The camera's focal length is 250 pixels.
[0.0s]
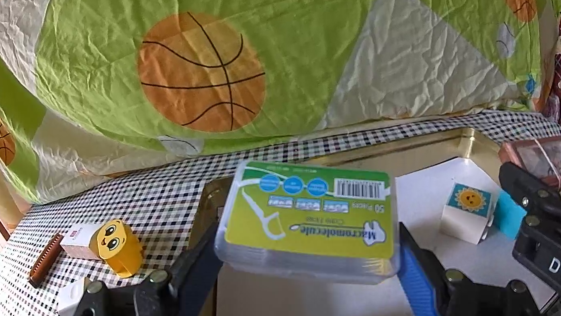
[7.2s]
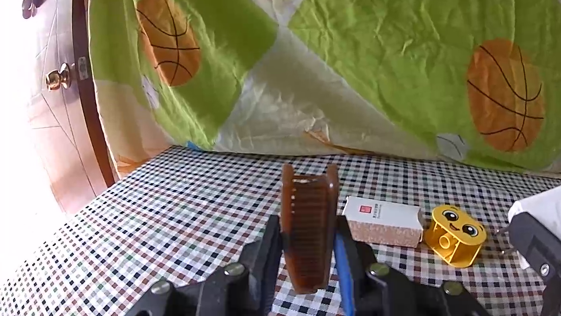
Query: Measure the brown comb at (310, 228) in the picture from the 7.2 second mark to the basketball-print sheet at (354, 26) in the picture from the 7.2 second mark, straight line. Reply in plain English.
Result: The distance from the brown comb at (310, 228) in the picture from the 7.2 second mark to the basketball-print sheet at (354, 26) in the picture from the 7.2 second mark is 259 mm.
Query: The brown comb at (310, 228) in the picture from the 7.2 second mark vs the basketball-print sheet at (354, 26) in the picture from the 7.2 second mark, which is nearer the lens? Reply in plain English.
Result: Depth-wise, of the brown comb at (310, 228) in the picture from the 7.2 second mark and the basketball-print sheet at (354, 26) in the picture from the 7.2 second mark, the nearer is the brown comb.
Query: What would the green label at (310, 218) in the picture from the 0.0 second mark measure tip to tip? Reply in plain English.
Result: Measured along its longest side, the green label at (310, 218) in the picture from the 0.0 second mark is about 69 mm.
